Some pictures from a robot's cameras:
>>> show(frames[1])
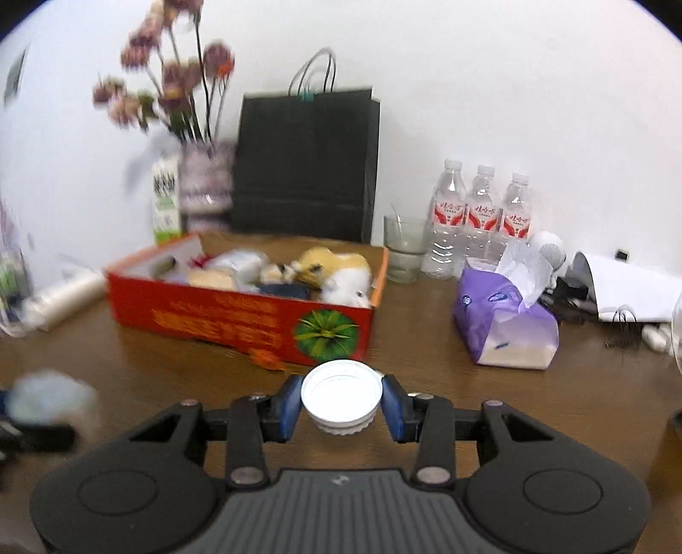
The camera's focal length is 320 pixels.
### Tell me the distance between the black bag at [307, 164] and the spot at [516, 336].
40.3 cm

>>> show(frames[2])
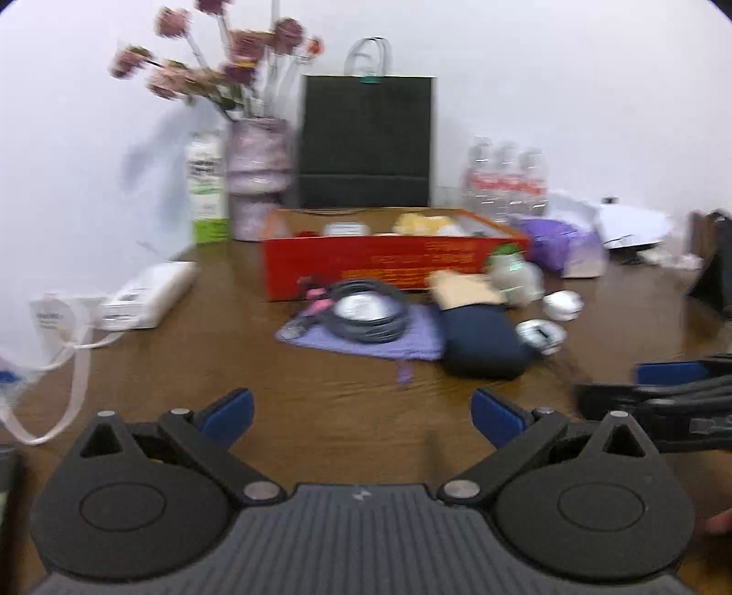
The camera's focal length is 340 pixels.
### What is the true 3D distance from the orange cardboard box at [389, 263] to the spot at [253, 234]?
35.8 cm

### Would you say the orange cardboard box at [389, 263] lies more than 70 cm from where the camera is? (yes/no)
no

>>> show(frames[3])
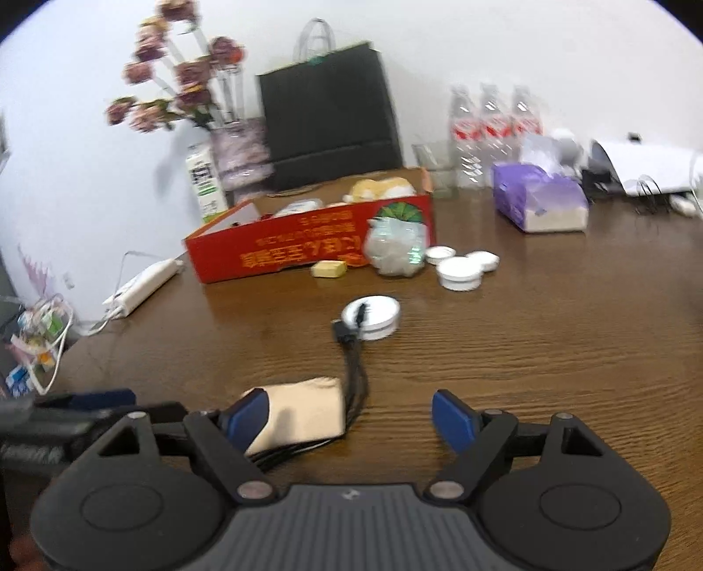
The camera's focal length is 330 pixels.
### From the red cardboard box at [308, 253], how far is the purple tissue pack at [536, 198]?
28.3 cm

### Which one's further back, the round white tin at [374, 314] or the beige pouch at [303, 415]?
the round white tin

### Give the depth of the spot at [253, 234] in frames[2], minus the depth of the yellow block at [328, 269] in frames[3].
27.5 cm

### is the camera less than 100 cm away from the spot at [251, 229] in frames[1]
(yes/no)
yes

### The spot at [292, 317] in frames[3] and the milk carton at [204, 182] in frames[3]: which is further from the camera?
the milk carton at [204, 182] in frames[3]

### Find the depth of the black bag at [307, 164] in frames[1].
48.3 cm

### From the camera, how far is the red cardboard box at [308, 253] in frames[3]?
37.1 cm

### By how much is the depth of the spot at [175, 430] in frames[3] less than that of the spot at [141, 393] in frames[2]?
13.5 cm

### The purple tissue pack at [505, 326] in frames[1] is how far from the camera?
29.1 cm

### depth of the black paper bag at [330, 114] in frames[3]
51.6 cm

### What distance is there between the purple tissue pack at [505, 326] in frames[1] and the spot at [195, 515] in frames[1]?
31.4 cm

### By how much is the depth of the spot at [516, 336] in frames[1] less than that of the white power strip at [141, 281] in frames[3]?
14.4 cm

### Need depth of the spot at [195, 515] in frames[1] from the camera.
4.1 cm

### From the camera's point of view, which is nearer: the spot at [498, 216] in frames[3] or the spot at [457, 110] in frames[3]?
the spot at [498, 216] in frames[3]

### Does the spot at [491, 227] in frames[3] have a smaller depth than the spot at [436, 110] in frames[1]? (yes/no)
yes

